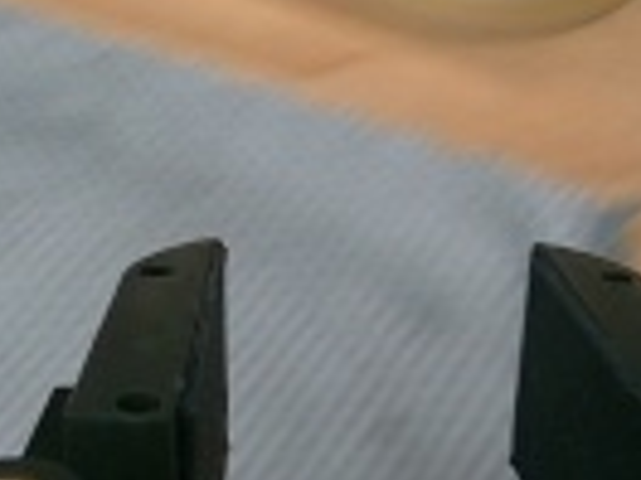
[request] Which is more close to camera, the spot at x=70, y=356 or the spot at x=546, y=293?
[reply] the spot at x=546, y=293
[request] Which is more close to camera, the spot at x=298, y=191 or the spot at x=148, y=443?
[reply] the spot at x=148, y=443
[request] Along the viewing direction, how far away is the spot at x=279, y=162 in m?
[reply] about 0.172 m
[request] What's the z-distance of the spot at x=254, y=307 from the camera in m?
[reply] about 0.155 m
[request] For this image, determine the depth of the spot at x=371, y=254. [m]
[reply] about 0.160 m
[request] What is the direct line distance between the spot at x=70, y=356 and the spot at x=298, y=191 in m?
[reply] about 0.044 m
